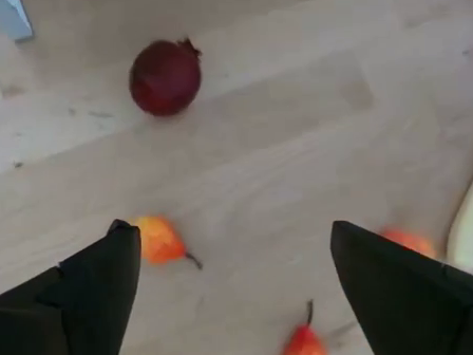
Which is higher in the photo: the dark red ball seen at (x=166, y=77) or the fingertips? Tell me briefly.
The dark red ball seen at (x=166, y=77) is higher in the photo.
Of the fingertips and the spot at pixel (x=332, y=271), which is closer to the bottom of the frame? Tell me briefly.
The spot at pixel (x=332, y=271) is closer to the bottom edge than the fingertips.
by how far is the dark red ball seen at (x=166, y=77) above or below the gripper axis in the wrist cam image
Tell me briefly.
4.0 centimeters up.
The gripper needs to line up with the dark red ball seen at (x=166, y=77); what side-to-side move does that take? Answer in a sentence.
I'd say 3.2 centimeters to the left.
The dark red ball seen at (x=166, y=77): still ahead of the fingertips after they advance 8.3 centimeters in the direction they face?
yep
